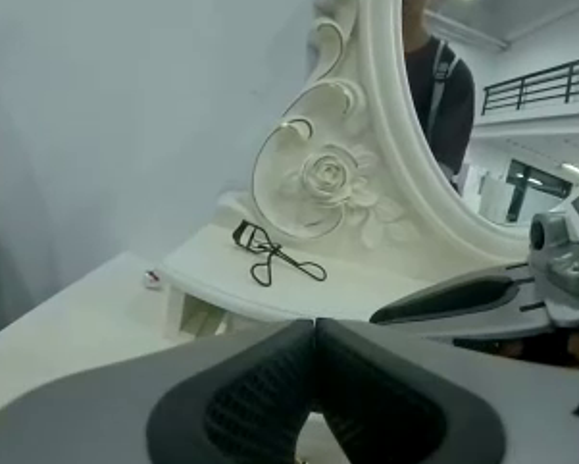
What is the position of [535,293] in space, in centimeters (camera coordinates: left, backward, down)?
(-13.1, -12.9, 3.9)

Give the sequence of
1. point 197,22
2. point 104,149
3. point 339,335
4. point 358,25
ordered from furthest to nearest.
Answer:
point 104,149
point 197,22
point 358,25
point 339,335

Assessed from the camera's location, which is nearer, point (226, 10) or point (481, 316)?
point (481, 316)

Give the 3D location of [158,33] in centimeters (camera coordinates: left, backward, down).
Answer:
(18.1, -31.7, -25.6)

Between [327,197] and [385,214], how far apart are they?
0.260 ft

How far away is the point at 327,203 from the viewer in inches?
12.63

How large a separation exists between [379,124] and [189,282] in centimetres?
24.8

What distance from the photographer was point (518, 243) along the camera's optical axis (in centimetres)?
32.5

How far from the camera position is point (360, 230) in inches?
13.58

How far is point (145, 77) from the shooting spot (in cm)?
33.7

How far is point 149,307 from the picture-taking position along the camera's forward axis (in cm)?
31.1

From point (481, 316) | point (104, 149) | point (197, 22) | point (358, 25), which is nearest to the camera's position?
point (481, 316)

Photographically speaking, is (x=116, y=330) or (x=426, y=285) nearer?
(x=116, y=330)

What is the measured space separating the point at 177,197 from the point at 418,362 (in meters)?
0.371

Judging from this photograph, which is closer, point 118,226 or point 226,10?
point 226,10

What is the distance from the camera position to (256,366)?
0.079 m

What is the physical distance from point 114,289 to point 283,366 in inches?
11.95

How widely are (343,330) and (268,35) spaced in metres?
0.346

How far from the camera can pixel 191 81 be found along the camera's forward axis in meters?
0.336

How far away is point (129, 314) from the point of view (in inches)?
11.50

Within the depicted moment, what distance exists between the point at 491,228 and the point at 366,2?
1.035ft

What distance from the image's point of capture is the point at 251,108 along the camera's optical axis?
1.115ft

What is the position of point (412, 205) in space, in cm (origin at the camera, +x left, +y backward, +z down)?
(-14.6, -32.7, -2.9)
